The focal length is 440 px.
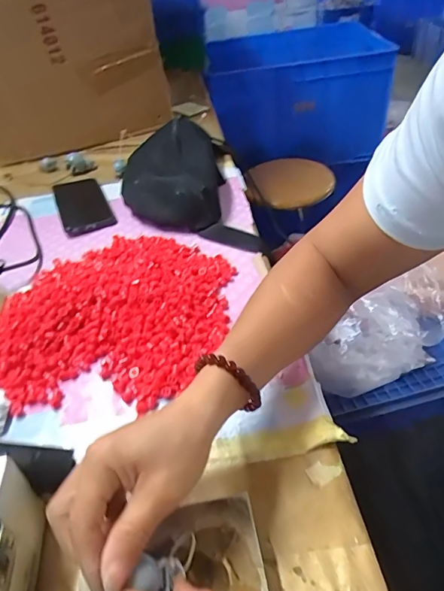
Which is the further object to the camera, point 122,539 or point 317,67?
point 317,67

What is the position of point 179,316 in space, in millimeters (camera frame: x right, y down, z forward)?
(-45, 22, 463)

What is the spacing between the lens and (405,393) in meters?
0.835

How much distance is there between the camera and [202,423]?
0.882ft

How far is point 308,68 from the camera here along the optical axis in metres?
1.502

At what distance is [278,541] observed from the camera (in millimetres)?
303

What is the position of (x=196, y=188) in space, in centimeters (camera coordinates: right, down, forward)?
(-3.5, -14.7, 60.2)

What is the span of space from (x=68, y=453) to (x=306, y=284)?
0.764 ft

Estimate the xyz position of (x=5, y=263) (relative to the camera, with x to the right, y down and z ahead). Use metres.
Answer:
(-0.279, -0.041, 0.568)

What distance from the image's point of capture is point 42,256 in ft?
2.107

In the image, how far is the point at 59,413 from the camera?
411mm

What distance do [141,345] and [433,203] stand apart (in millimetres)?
291

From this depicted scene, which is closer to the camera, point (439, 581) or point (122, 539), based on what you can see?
point (122, 539)

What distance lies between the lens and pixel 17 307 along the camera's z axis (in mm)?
505

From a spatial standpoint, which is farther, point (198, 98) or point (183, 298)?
point (198, 98)

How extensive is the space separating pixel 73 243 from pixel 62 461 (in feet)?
1.271

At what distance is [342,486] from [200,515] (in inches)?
4.27

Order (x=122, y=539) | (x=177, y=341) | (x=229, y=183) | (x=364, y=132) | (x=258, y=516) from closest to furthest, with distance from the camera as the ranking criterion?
(x=122, y=539), (x=258, y=516), (x=177, y=341), (x=229, y=183), (x=364, y=132)

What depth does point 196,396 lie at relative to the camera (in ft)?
0.931

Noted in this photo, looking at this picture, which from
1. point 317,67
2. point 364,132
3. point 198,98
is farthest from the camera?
point 364,132

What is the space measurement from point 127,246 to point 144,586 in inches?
17.22

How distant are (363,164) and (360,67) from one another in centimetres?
33.2

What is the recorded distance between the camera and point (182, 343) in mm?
440
